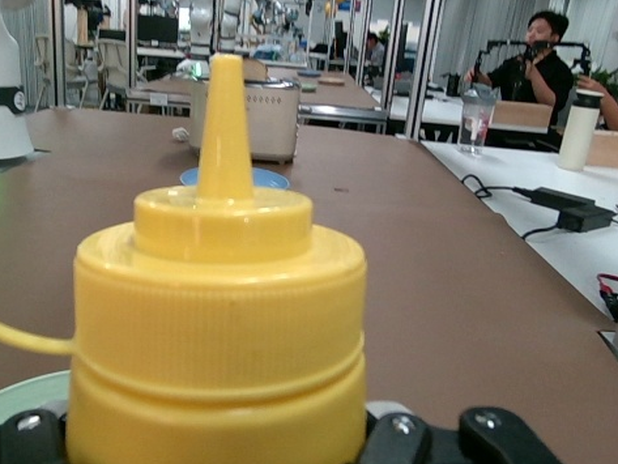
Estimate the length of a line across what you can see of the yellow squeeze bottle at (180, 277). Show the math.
Real size ≈ 5.0 cm
Endpoints: (75, 277), (365, 277)
Size in the image = 365 - 75 = 290 px
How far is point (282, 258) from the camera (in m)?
0.087
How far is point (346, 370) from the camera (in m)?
0.091
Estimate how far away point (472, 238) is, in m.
0.807
